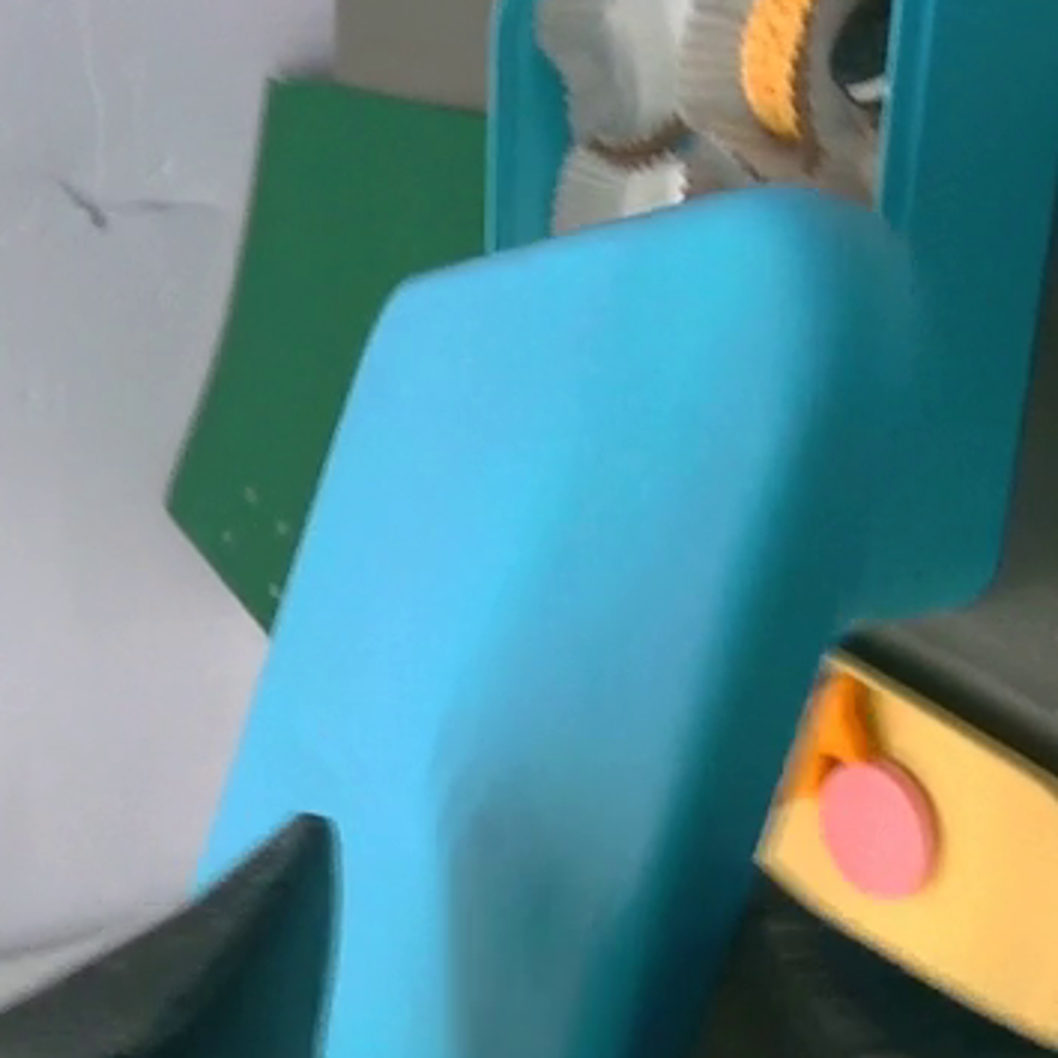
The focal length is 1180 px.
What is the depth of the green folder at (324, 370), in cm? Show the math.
Actual size: about 27.6 cm
Endpoints: (263, 622), (392, 99)
Size in the image = sqrt((392 - 263)^2 + (622 - 99)^2) = 539 px
Depth = focal length * actual size / size in the image = 1180 * 27.6 / 539 = 60.4 cm
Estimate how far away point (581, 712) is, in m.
0.122
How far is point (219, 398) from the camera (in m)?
0.747
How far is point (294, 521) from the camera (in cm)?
62.7
